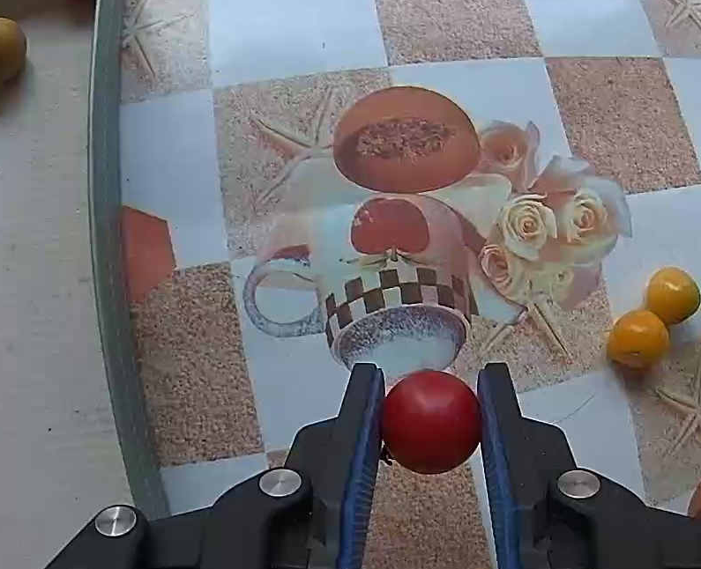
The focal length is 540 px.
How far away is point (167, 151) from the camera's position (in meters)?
0.181

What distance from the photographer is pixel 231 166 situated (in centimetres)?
18.2

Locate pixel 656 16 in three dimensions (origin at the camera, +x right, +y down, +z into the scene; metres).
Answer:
(0.145, -0.130, 0.209)

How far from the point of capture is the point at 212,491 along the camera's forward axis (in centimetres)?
16.7

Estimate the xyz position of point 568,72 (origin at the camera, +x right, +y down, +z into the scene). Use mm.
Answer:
(89, -88, 200)

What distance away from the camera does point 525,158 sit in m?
0.192

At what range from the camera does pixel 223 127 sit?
0.184 m

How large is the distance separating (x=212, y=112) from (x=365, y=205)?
0.065 meters

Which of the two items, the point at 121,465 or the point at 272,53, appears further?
the point at 272,53

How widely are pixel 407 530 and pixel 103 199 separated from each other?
144mm

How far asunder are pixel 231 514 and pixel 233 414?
102 millimetres

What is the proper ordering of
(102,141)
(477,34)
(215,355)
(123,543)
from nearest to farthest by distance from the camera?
(123,543) → (102,141) → (215,355) → (477,34)

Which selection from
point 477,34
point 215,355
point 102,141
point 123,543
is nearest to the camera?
point 123,543

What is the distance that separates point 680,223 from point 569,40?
0.092m

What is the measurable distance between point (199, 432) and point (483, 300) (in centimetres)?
10.6

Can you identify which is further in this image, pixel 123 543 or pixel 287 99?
pixel 287 99

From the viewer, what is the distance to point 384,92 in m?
0.191

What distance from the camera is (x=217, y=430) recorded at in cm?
17.1

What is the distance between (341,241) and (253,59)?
0.077 meters

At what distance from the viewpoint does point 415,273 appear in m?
0.183

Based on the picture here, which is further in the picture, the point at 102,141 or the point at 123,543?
the point at 102,141

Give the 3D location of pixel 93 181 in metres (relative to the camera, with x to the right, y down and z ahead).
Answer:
(-0.074, -0.027, 0.141)

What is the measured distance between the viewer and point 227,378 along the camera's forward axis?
0.174m
